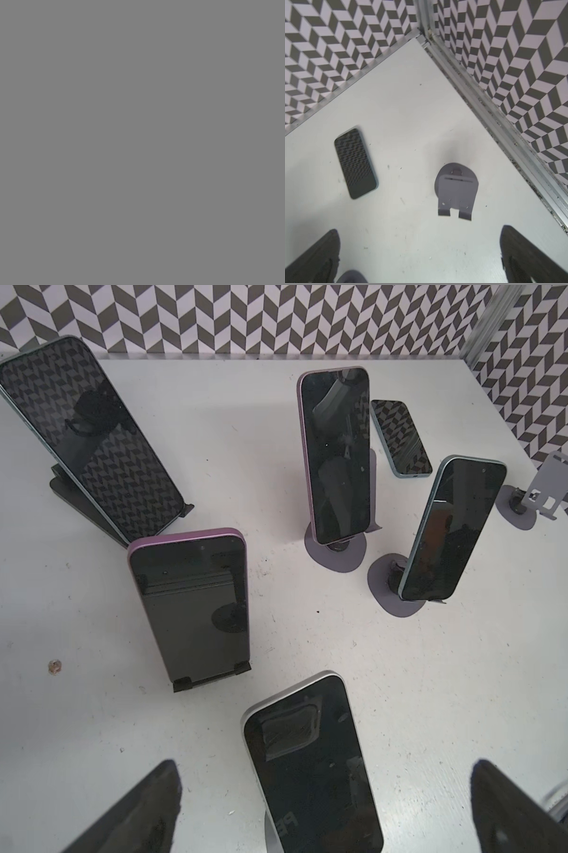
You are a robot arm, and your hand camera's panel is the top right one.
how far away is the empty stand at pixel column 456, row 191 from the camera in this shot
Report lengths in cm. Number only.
24.1
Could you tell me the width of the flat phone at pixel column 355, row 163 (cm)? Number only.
7.2
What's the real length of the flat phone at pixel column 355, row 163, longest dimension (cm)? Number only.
14.3
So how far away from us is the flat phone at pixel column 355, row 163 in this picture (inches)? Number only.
14.3
